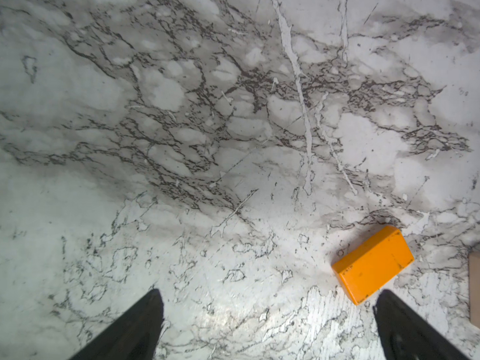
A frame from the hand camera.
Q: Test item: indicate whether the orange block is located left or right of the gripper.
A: right
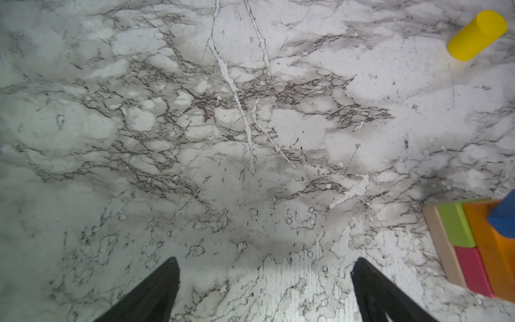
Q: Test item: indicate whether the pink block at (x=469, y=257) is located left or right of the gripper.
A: right
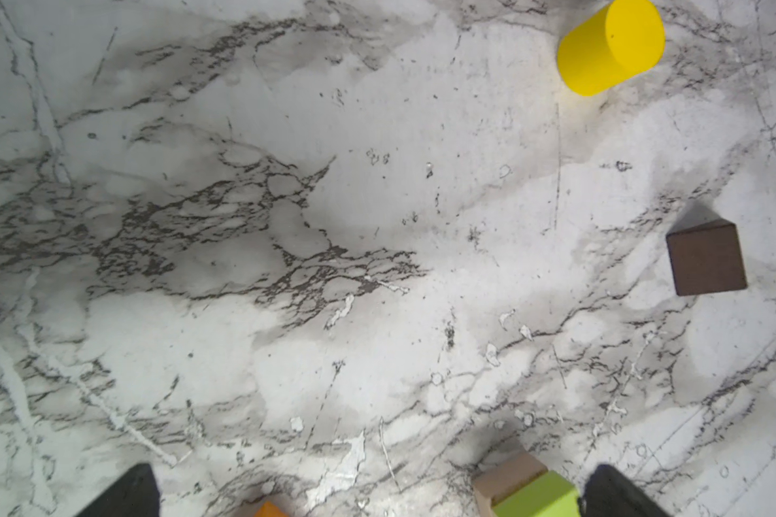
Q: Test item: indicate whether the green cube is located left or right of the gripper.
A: right
